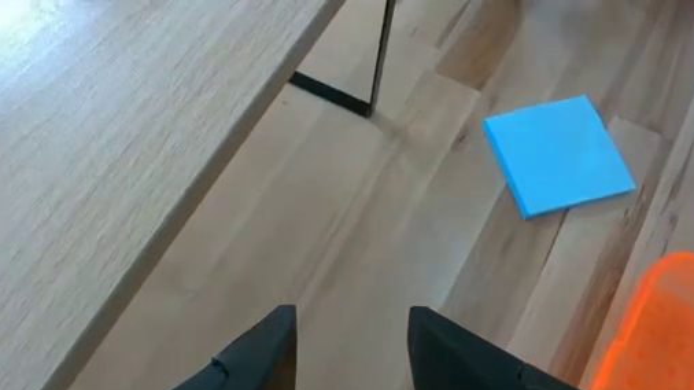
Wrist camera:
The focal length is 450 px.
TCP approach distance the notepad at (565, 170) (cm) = 19.6
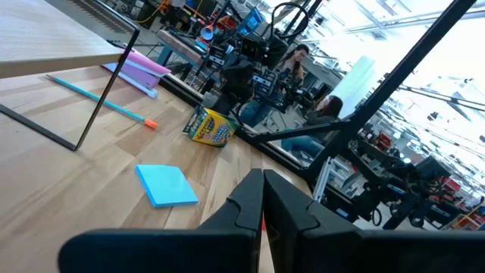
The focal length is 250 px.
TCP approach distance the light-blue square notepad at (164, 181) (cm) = 22.7
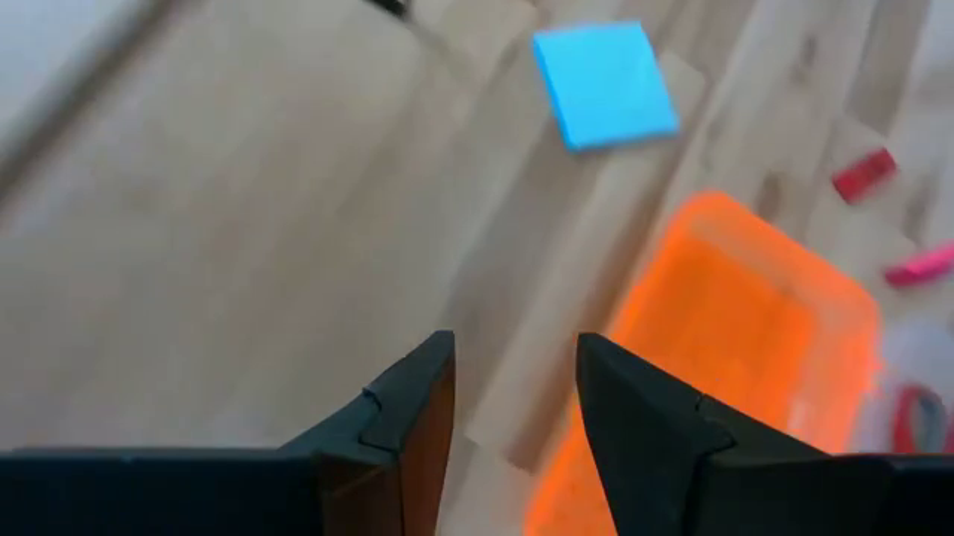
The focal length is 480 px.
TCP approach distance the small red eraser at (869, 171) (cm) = 24.2
